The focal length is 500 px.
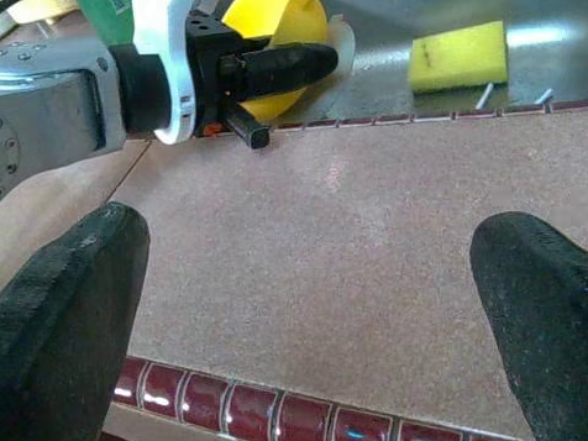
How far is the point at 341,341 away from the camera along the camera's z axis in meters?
0.174

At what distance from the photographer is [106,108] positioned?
0.235 metres

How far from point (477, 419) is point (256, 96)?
0.203 metres

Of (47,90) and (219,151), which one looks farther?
(219,151)

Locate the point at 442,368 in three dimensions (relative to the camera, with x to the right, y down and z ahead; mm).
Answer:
(46, 45, 156)

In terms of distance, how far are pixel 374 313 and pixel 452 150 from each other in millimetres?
85

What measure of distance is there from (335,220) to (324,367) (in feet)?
0.218

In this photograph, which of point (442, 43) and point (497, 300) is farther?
point (442, 43)

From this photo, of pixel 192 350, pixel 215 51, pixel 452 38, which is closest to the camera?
pixel 192 350

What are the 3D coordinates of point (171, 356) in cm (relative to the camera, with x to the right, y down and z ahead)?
(-4.8, 5.3, 19.6)

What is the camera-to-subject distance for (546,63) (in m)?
0.476

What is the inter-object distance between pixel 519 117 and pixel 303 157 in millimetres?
100

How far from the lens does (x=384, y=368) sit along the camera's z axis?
0.162 m

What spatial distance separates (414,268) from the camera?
7.22 inches

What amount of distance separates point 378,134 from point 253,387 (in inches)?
5.26

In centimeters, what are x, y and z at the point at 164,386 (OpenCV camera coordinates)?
(-4.9, 6.3, 18.9)

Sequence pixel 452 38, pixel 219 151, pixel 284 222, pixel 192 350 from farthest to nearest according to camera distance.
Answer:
pixel 452 38
pixel 219 151
pixel 284 222
pixel 192 350

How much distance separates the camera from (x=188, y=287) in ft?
0.715

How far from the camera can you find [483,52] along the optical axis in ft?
1.606

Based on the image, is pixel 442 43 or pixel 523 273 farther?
pixel 442 43

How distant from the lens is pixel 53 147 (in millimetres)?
223

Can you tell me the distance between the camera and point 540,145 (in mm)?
202

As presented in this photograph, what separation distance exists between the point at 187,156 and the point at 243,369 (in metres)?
0.152
